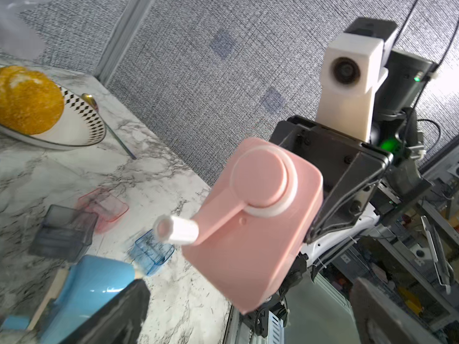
**Question:** Compute the left/right, up/down and forward/back components of the move to the pink sharpener located at column 259, row 219, in the hand frame.
A. right 7 mm / up 22 mm / forward 18 mm
B. right 7 mm / down 22 mm / forward 18 mm
**Answer:** A

**Question:** How far ahead of the fingertips, along the gripper's axis, is the pink tray located at column 104, row 206?
A. 240 mm
B. 128 mm
**Answer:** A

**Question:** How far left or right should I steer the arm to line up with the pink tray located at column 104, row 206?
A. left 248 mm
B. right 248 mm
**Answer:** A

